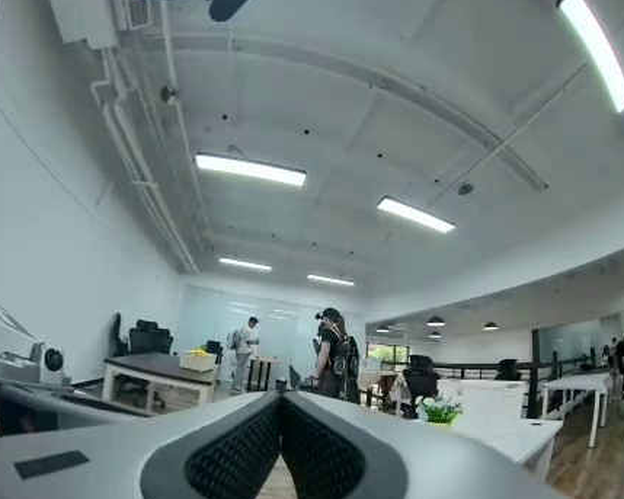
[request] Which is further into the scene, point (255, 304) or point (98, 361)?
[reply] point (255, 304)
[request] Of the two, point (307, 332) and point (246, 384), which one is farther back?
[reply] point (307, 332)
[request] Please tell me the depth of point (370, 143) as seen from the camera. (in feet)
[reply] ~9.2 feet
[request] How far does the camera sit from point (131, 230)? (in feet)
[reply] ~9.3 feet
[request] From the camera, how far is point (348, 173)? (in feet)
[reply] ~11.0 feet
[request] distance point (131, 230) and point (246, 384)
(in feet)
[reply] ~13.0 feet
